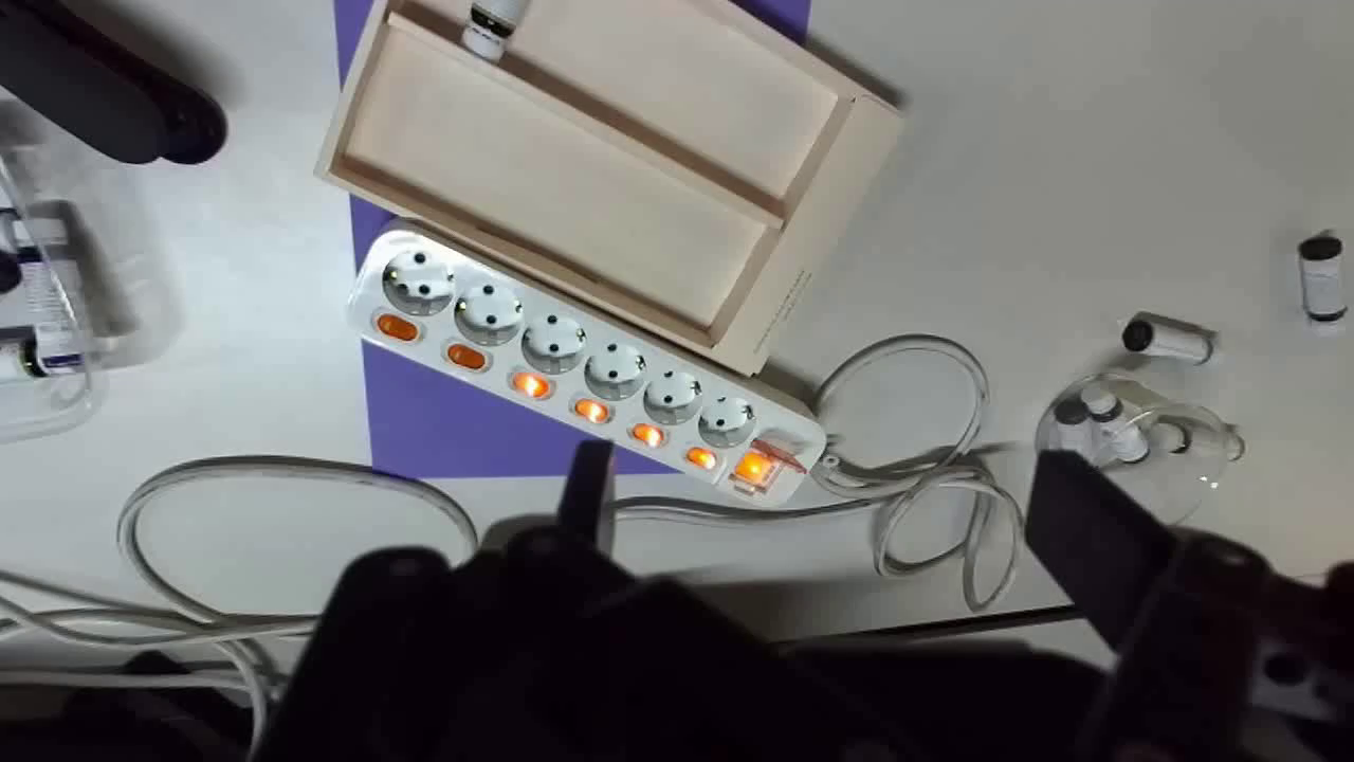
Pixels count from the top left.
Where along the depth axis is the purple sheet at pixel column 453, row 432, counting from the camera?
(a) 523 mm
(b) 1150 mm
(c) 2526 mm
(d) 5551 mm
(a) 523 mm
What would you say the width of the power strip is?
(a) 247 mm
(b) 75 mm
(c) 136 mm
(b) 75 mm
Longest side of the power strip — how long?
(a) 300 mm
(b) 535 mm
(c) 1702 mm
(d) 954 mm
(a) 300 mm
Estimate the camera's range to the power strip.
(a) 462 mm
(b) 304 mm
(a) 462 mm
